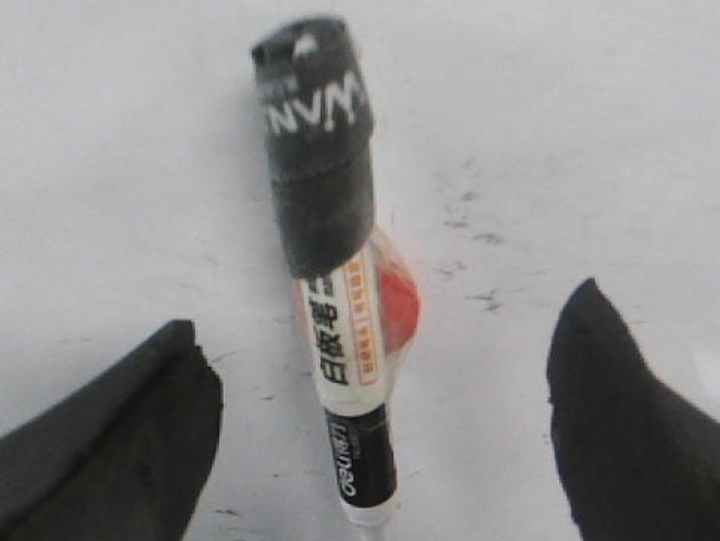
**Estimate the real-world distance between the surface at x=704, y=112 and the surface at x=440, y=333. Tell me briefly.**
The distance from the surface at x=704, y=112 to the surface at x=440, y=333 is 80 mm.

**Would you say the surface at x=331, y=535 lies more than 360 mm from where the camera is?**
no

**depth of the surface at x=249, y=286
Tell me briefly.**
The camera sees the surface at x=249, y=286 at a depth of 184 mm.

